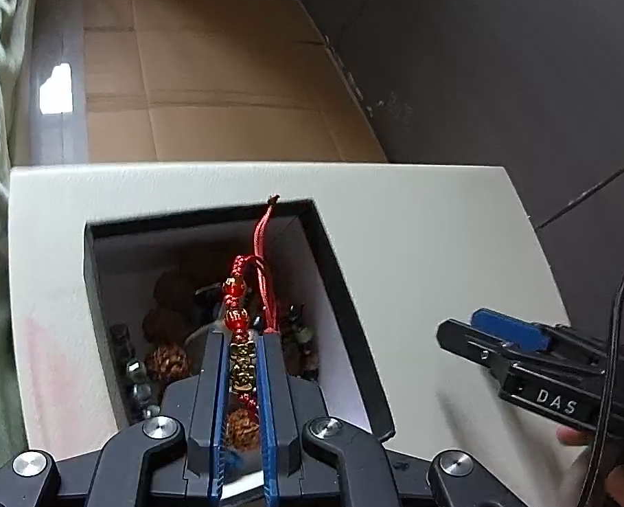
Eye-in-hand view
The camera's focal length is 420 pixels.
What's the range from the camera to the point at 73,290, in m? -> 0.180 m
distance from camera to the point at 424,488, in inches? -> 2.7 in
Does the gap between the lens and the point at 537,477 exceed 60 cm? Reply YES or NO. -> NO
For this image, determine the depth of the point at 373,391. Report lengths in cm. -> 17.7 cm
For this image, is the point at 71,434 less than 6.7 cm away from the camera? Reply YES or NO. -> NO
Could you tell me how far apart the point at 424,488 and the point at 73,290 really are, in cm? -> 17.7 cm
